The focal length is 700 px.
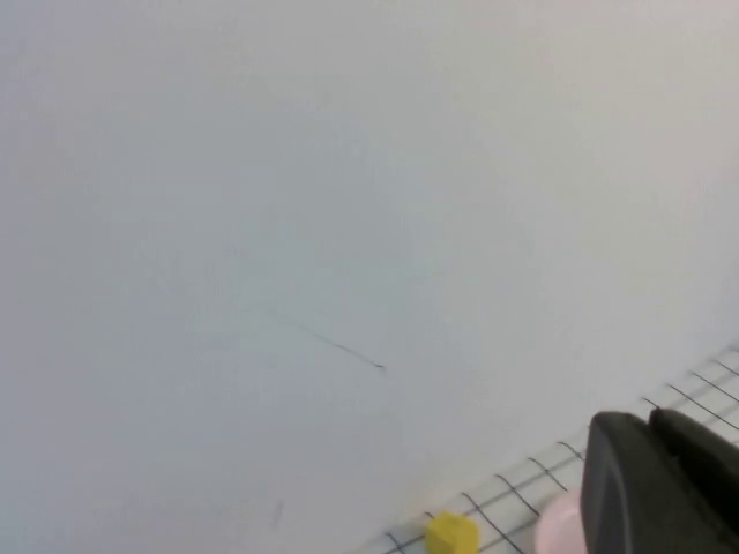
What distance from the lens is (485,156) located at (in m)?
0.551

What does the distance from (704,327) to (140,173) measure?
68.8cm

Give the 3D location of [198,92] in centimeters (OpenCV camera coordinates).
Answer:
(-10.2, -11.2, 41.4)

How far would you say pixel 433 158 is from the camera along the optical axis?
20.64 inches

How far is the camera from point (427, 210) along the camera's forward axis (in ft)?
1.780

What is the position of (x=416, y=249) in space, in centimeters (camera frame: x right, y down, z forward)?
(3.5, -2.7, 55.2)

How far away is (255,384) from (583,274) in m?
0.340

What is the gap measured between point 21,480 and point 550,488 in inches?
19.55

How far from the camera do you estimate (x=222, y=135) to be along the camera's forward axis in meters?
0.432

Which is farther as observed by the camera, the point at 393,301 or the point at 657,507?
the point at 393,301

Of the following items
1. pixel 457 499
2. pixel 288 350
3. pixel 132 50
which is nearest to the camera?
pixel 132 50

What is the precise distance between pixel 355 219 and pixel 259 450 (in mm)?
197

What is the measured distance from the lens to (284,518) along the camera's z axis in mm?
595

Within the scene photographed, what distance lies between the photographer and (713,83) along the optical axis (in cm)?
67.0

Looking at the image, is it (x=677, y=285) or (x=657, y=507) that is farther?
(x=677, y=285)

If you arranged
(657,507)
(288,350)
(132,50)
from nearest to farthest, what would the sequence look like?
(657,507) → (132,50) → (288,350)

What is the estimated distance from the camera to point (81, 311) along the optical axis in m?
0.432

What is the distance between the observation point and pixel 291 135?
45.5 centimetres

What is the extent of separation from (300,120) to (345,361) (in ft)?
0.657

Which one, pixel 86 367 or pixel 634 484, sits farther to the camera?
pixel 86 367

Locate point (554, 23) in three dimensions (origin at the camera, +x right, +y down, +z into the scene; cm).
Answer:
(13.8, -19.7, 53.6)

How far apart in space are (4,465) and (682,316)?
27.17 inches

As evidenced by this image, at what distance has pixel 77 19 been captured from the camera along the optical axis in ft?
1.207
